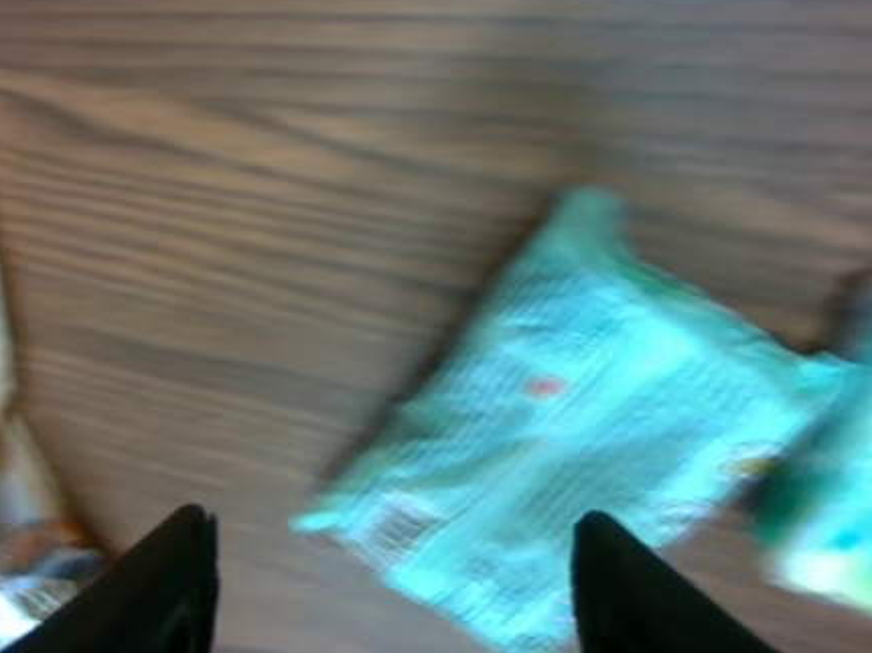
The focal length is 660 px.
Question: Can you tell if the packet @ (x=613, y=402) is to the right of your hand?
Answer: Yes.

Question: do the fingertips undershoot the packet when the gripper goes 0.82 inches forward?
Answer: Yes.

